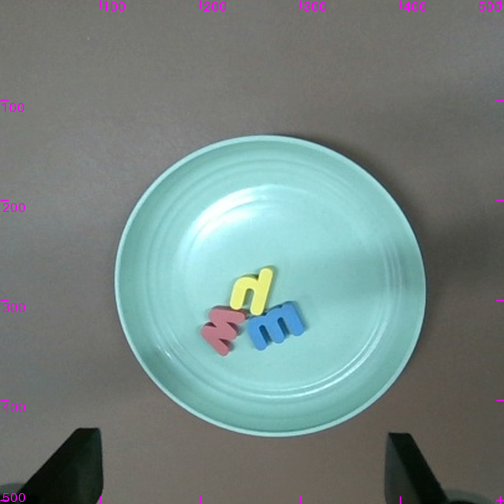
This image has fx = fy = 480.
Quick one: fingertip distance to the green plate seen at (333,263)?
17.7 cm.
